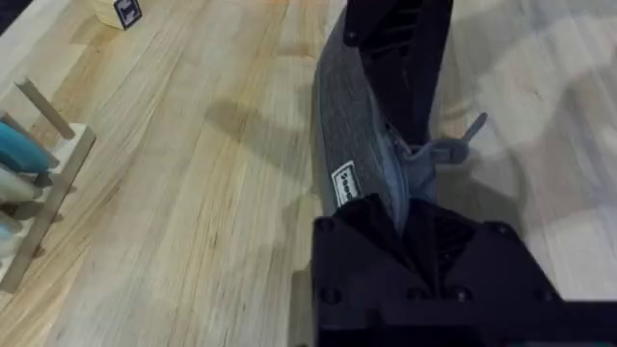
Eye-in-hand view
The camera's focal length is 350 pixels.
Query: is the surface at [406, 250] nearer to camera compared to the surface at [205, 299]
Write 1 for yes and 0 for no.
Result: 1
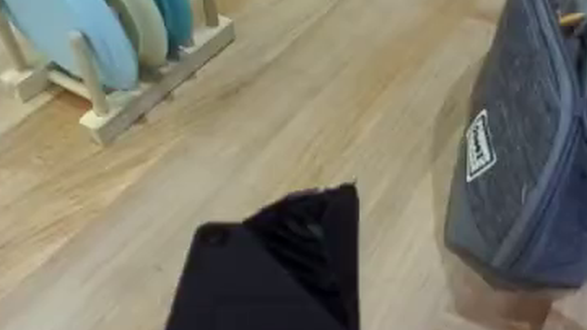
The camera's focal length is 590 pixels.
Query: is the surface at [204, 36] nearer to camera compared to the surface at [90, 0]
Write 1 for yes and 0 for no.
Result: 0
